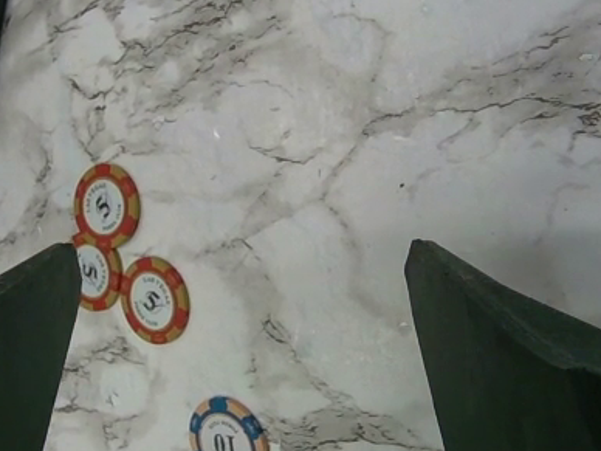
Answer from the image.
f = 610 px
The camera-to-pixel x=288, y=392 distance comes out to 0.248 m.
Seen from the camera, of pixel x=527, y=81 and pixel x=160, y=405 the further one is pixel x=160, y=405.
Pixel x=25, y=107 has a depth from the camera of 0.308 m.
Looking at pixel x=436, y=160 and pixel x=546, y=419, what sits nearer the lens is pixel x=546, y=419.
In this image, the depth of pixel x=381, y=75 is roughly 0.210 m.
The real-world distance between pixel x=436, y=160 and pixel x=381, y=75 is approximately 0.035 m.
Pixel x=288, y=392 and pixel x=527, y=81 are 0.147 m apart.
